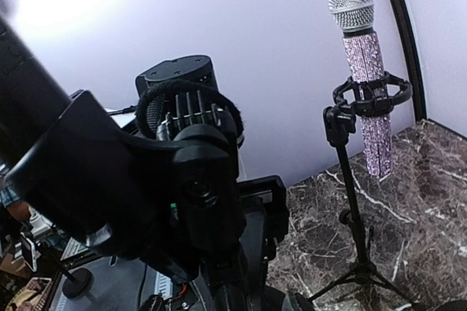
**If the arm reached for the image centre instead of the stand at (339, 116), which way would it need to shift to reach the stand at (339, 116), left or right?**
right

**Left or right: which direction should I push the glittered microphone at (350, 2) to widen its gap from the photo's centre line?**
right

